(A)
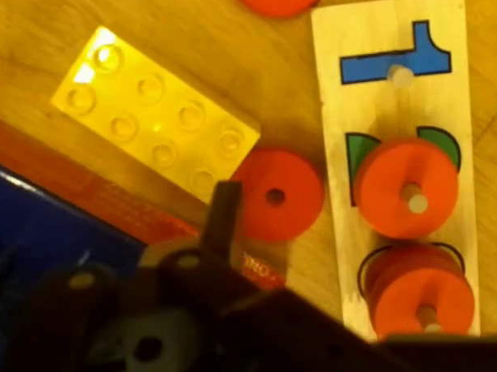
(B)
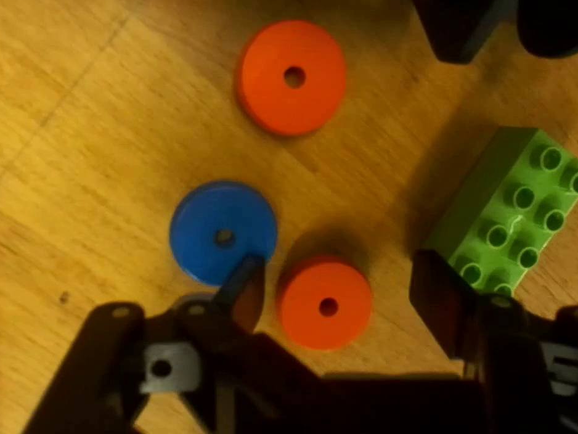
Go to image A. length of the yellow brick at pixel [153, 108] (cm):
6.2
